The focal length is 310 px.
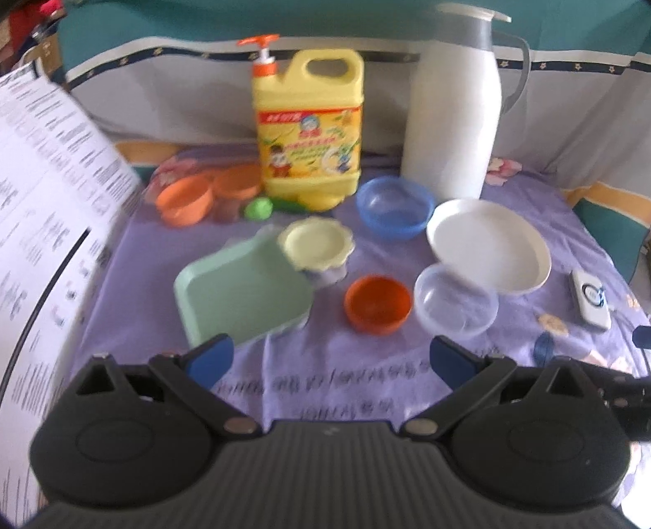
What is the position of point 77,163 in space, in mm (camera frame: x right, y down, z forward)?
(-472, -190, 417)

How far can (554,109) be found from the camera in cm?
43.9

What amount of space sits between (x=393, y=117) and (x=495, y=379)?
54.2cm

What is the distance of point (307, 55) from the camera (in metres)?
0.336

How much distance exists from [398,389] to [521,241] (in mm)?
308

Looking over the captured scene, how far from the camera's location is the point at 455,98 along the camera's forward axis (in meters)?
0.347

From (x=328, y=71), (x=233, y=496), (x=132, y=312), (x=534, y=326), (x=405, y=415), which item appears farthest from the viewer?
(x=328, y=71)

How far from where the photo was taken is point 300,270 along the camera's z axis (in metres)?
0.371

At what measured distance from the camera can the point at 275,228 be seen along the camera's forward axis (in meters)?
0.432

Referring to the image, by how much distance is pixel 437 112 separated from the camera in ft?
1.216

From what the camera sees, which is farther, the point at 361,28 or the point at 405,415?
the point at 361,28

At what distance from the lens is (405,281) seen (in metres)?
0.356

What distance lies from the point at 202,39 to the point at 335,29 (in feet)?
0.818

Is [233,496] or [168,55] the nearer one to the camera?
[233,496]

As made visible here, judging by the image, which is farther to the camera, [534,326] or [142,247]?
[142,247]

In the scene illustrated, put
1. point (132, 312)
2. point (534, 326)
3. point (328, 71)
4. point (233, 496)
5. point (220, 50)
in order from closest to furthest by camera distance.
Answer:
point (233, 496), point (534, 326), point (132, 312), point (328, 71), point (220, 50)

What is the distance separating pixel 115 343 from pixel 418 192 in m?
0.448

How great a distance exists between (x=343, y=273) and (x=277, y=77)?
273 mm

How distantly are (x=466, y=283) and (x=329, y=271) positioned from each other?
166mm

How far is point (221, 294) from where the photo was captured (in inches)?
13.71

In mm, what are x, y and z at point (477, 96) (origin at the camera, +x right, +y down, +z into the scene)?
(206, -228, 336)

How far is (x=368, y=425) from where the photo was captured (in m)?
0.061

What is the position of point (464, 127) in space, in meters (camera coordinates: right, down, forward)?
(0.195, -0.193, 0.369)
